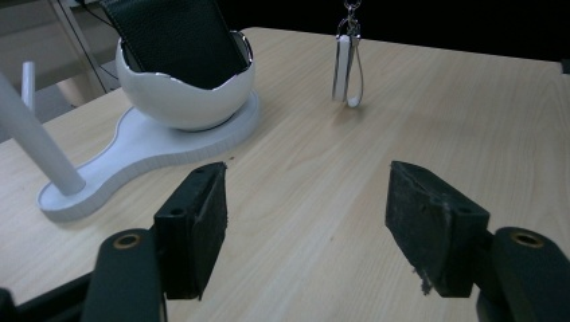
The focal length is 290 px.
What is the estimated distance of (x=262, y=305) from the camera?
18.0 centimetres

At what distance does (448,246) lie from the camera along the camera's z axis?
69 millimetres

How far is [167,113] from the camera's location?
0.873 ft

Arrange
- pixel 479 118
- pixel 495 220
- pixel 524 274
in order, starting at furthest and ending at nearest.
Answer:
pixel 479 118 > pixel 495 220 > pixel 524 274

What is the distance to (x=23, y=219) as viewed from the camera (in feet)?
0.83

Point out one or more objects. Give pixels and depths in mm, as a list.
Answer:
- white bowl [184,94]: 252 mm

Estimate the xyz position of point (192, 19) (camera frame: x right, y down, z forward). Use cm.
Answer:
(-8.8, -13.5, 27.6)

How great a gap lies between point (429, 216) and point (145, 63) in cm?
26.8

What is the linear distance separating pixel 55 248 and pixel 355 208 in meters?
0.24

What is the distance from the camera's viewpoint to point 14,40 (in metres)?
1.14

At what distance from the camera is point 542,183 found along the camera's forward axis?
0.24m

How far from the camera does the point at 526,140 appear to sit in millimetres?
277

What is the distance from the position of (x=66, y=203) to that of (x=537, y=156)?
411 mm

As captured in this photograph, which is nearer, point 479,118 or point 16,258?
point 16,258

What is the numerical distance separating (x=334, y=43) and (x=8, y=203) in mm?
489

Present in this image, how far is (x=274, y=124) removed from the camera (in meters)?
0.33

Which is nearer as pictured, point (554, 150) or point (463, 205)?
point (463, 205)

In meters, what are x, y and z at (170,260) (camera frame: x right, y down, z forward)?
(-0.027, 0.024, 0.069)
